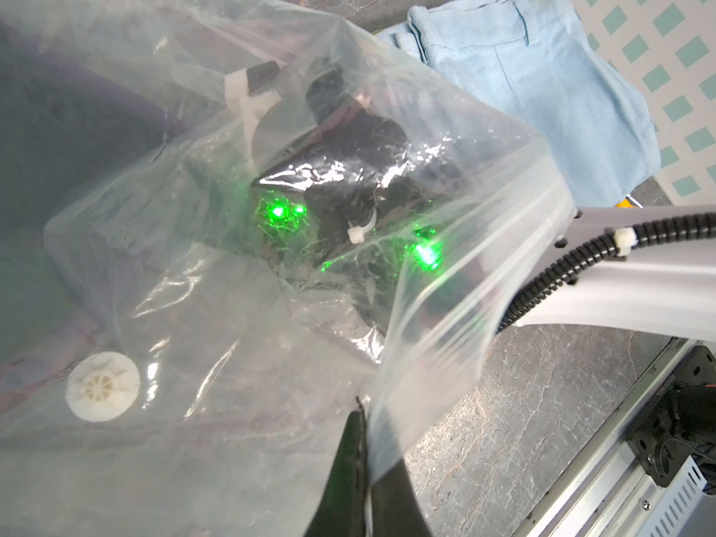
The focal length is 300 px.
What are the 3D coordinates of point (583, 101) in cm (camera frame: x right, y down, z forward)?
(26.1, -18.1, 33.8)

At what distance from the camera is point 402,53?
286 millimetres

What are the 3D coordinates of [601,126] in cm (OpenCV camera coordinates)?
(28.6, -15.6, 34.2)

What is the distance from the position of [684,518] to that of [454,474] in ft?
1.03

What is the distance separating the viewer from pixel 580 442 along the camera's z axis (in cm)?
36.4

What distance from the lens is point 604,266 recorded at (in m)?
0.14

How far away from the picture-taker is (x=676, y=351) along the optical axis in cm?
41.9

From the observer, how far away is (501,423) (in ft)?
1.14

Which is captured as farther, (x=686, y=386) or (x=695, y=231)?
(x=686, y=386)

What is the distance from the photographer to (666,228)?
4.96 inches

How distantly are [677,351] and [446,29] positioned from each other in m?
0.51

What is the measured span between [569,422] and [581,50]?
16.31 inches

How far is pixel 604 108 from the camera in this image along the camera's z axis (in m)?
0.34

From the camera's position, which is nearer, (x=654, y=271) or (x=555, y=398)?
(x=654, y=271)

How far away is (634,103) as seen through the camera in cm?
33.4

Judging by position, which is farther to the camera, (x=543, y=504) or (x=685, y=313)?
(x=543, y=504)

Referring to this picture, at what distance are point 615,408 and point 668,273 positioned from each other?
366 millimetres

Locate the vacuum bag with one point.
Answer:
(218, 372)
